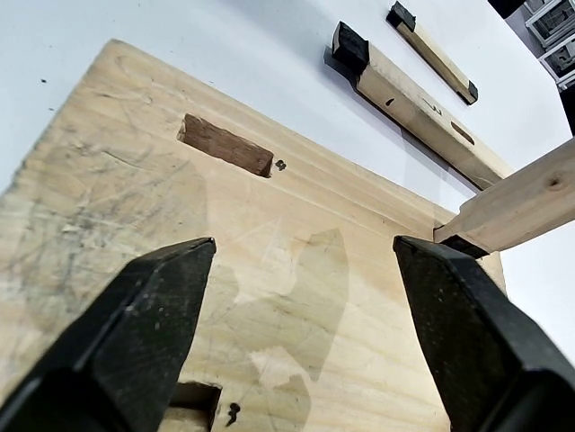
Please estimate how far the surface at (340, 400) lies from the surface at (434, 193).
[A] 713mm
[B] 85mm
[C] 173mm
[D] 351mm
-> C
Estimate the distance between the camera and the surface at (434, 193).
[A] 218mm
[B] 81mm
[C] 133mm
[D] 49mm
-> A
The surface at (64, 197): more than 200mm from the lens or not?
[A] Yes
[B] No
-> B
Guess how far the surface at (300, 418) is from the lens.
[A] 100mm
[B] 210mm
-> A
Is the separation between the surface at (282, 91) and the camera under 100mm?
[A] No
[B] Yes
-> A
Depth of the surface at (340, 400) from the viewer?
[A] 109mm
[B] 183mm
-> A
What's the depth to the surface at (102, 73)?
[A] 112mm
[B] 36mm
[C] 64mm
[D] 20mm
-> A
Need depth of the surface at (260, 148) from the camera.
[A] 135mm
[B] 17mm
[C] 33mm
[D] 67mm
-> A
